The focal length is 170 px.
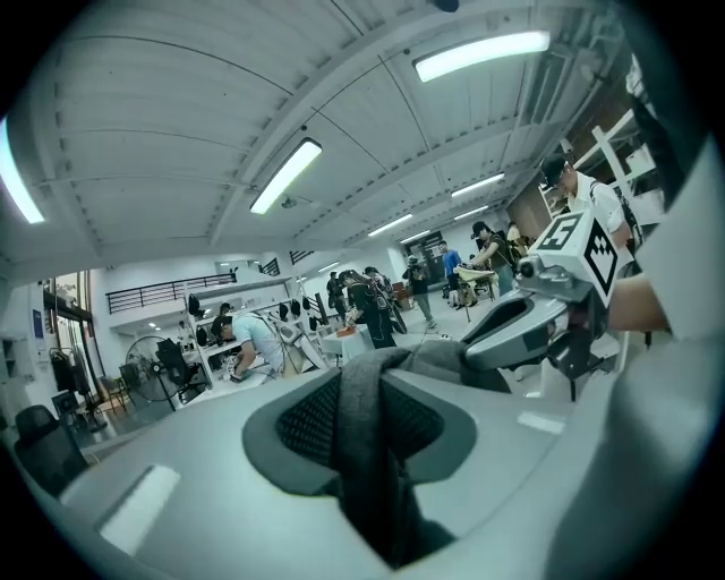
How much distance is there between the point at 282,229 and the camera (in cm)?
334.0

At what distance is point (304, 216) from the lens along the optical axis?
10.464ft

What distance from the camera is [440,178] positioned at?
3.076 metres

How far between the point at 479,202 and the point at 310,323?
18.743ft

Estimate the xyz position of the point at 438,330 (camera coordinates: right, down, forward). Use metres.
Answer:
(1.564, 0.887, 3.083)

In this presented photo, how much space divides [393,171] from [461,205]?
3.217 meters

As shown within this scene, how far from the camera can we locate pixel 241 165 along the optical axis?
1.413 meters

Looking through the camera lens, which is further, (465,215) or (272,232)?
(465,215)

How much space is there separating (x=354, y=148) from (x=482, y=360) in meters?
2.493

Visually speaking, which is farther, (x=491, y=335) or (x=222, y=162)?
(x=222, y=162)

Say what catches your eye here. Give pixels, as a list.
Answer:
- grey shoulder strap [360, 431]

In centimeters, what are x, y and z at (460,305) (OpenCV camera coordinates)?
(254.4, 51.1, 387.5)

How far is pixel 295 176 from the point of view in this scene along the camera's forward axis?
1534 mm

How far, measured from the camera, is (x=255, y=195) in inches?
79.68

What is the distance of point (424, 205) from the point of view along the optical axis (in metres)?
4.129

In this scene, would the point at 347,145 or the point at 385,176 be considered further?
the point at 385,176

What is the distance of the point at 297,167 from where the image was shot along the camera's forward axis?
4.661 feet

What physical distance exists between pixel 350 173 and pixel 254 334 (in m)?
2.504
